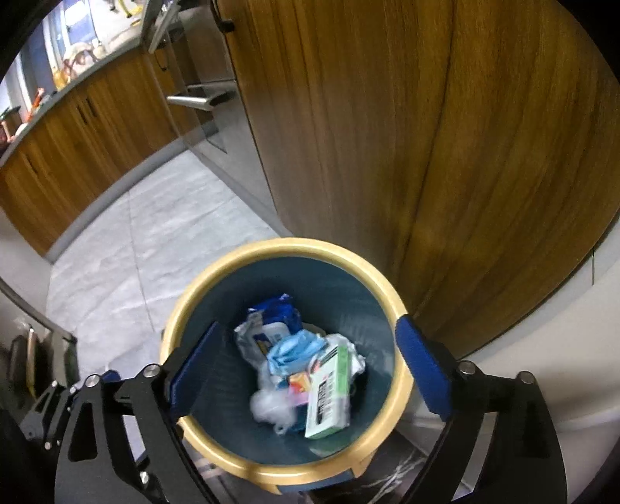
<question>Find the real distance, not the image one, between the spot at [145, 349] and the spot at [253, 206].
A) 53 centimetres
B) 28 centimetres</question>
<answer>A)</answer>
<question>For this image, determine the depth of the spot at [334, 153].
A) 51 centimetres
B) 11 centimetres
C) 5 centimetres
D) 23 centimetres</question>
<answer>D)</answer>
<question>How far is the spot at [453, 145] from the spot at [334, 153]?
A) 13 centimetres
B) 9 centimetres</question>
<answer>A)</answer>
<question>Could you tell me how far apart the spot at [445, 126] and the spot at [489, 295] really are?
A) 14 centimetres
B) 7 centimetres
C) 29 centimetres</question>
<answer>A)</answer>
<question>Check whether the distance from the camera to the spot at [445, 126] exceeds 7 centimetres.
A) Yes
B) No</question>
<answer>A)</answer>
